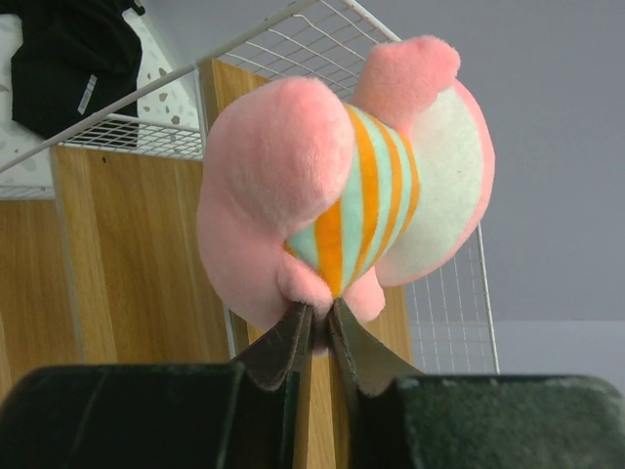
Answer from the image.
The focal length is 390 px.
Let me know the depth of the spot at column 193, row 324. 34.6 cm
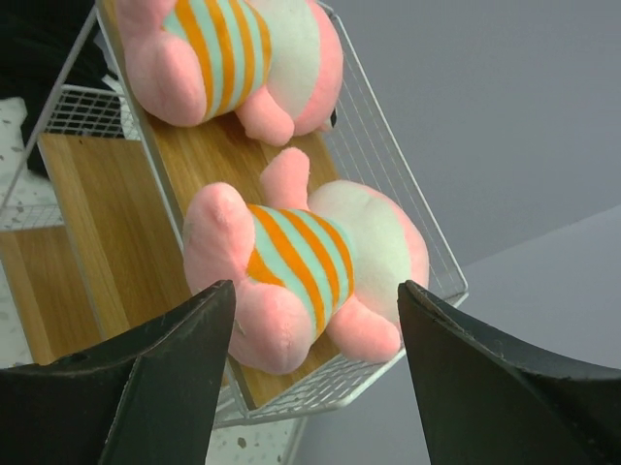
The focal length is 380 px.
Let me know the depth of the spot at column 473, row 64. 59.0 cm
